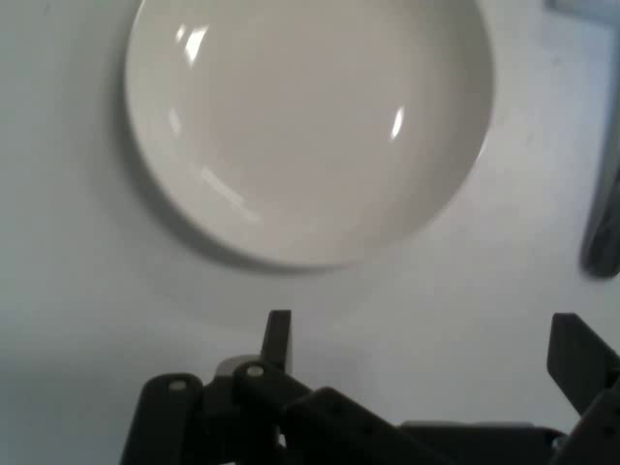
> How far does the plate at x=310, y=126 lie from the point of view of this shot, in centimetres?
30.7 cm
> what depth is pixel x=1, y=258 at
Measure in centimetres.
29.4 cm
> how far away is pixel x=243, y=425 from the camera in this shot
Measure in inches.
4.9 in
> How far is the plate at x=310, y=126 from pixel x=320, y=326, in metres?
0.106 m
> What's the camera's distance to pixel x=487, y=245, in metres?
0.321 m
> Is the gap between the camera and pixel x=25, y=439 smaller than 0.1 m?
no
